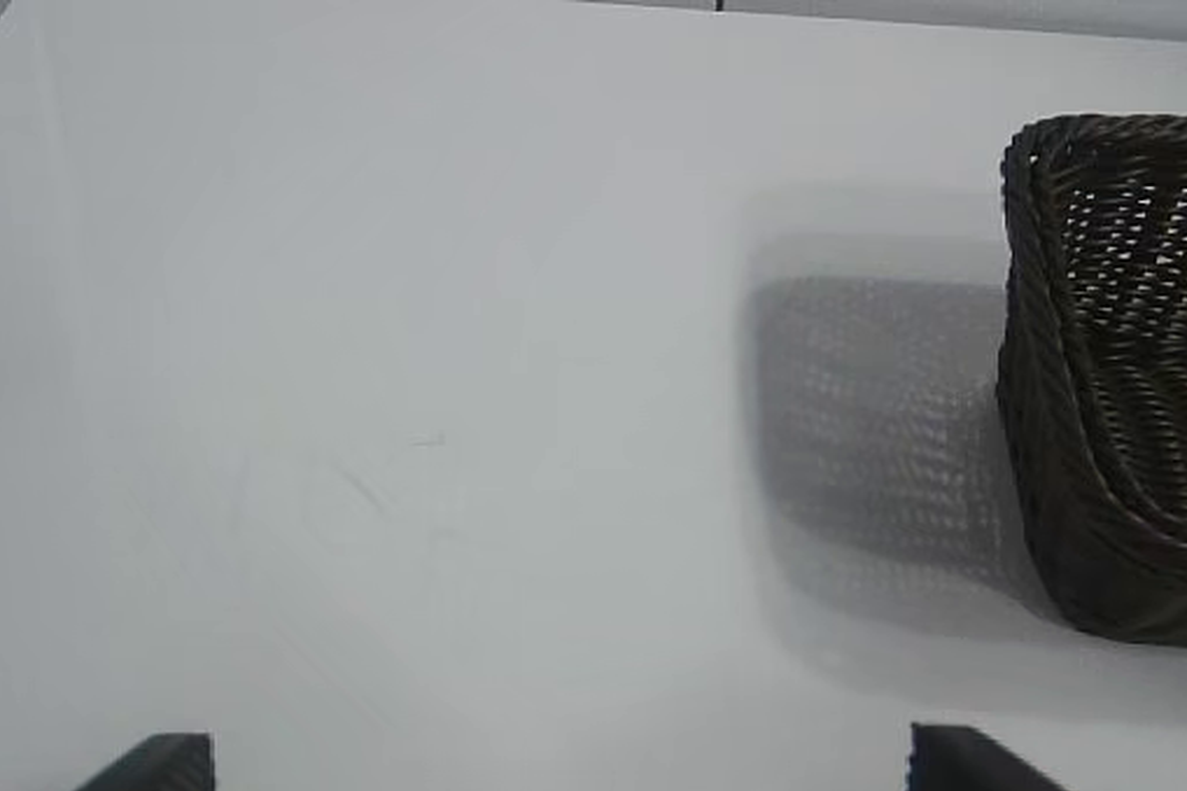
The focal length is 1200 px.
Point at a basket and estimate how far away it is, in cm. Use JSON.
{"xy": [1150, 362], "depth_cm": 49.3}
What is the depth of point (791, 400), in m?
0.483
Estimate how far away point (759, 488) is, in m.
0.454
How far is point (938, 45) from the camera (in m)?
0.645
